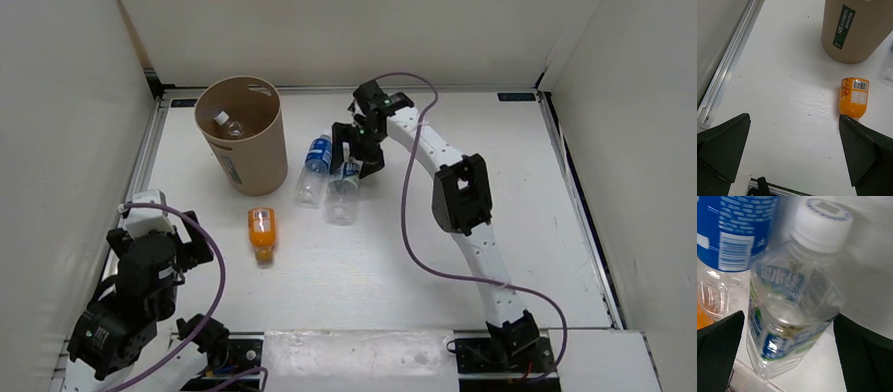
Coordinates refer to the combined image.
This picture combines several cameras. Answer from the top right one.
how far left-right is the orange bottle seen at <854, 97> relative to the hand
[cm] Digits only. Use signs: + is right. 12.5
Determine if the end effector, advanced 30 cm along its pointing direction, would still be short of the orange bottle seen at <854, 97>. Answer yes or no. No.
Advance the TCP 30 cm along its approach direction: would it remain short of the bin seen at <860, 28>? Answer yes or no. No.
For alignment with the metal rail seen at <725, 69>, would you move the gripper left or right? left
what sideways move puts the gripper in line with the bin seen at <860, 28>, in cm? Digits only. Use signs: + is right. 12.2
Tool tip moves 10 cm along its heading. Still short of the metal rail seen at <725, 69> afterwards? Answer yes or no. Yes.
